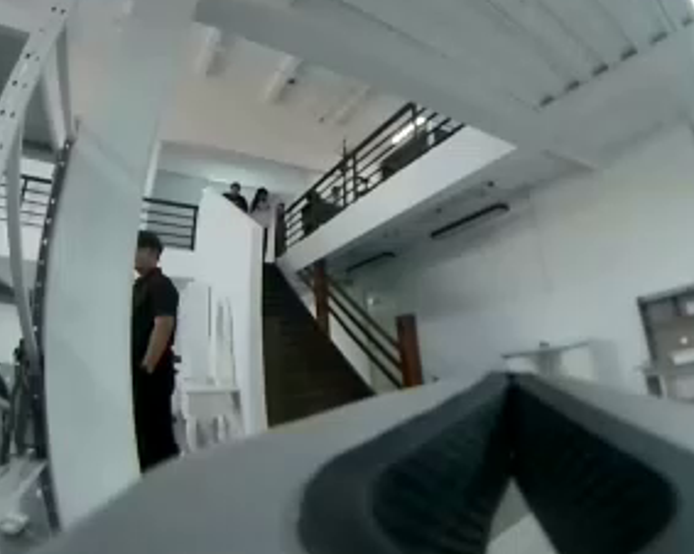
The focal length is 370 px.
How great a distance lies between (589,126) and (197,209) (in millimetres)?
6294

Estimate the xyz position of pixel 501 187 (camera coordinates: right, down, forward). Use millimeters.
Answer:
(1711, -997, 3851)

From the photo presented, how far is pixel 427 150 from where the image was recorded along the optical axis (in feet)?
12.48

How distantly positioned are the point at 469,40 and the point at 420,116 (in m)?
2.42

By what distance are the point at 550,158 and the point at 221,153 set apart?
605.5 centimetres

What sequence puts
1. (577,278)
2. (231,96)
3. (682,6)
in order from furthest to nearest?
(231,96) > (577,278) > (682,6)

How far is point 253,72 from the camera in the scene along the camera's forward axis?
6555 millimetres

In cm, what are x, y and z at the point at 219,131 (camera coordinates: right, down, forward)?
(-253.4, -262.3, 697.5)

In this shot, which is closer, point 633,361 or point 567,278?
point 633,361

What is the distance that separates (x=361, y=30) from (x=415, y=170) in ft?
6.93

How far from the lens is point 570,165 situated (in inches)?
126.81

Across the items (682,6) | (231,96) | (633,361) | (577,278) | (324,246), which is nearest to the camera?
(682,6)

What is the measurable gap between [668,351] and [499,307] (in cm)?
194.9

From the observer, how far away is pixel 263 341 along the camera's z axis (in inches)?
125.64

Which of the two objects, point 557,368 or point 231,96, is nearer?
point 557,368

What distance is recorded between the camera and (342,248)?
4.99 metres

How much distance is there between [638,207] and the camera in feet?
8.73

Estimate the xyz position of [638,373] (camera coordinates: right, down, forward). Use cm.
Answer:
(253.0, 103.7, 269.3)

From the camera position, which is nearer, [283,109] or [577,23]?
[577,23]

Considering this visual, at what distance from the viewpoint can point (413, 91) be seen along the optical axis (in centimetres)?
191.5

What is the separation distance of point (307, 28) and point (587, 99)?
78.42 inches

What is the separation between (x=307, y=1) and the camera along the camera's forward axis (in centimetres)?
148.2

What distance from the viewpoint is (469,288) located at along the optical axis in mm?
4483
